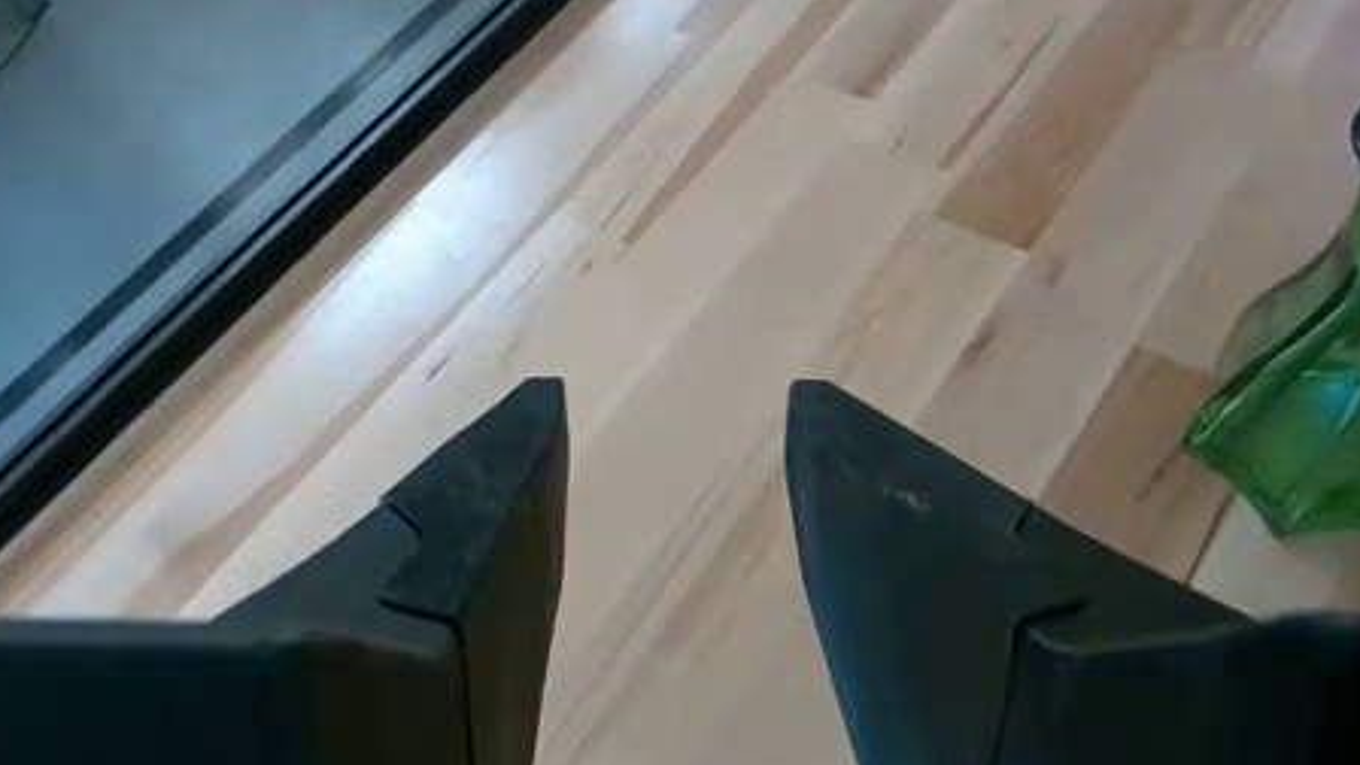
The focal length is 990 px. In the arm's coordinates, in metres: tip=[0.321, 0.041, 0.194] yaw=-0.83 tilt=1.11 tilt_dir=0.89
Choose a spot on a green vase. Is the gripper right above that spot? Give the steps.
Green vase: at (1337, 411)
Spot straight below the gripper: below the picture
Error right in the picture ≈ 0.136 m
Error up in the picture ≈ 0.079 m
Picture right, in the arm's axes = (cos(yaw), sin(yaw)) = (cos(-0.83), sin(-0.83)) = (0.675, -0.738)
Picture up, in the arm's axes = (-sin(yaw), cos(yaw)) = (0.738, 0.675)
Move = error right · picture right + error up · picture up = 0.136 · (0.675, -0.738) + 0.079 · (0.738, 0.675) = (0.150, -0.047) m
Target = tip + move = (0.321, 0.041) + (0.150, -0.047) = (0.471, -0.006) m
Length of the move = √(0.150² + (-0.047)²) = 0.157 m
Lined up (within 0.02 m)? 0.157 ≥ 0.02, so no
